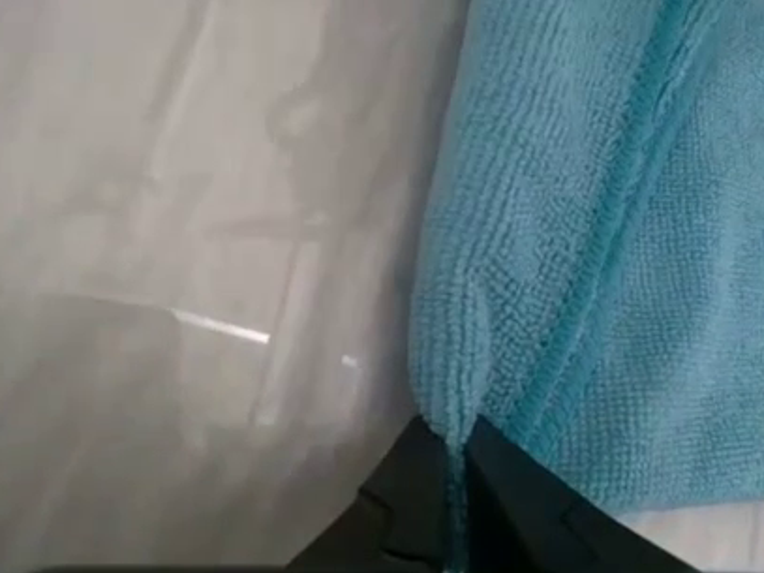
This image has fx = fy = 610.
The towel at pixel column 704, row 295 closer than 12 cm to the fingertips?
Yes.
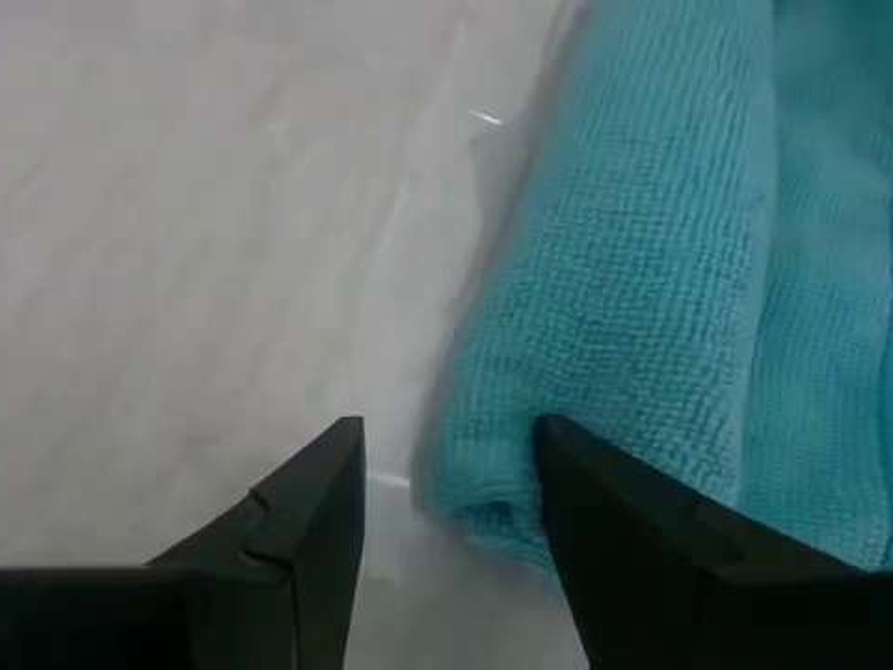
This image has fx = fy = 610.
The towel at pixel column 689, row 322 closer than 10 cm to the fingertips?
Yes.
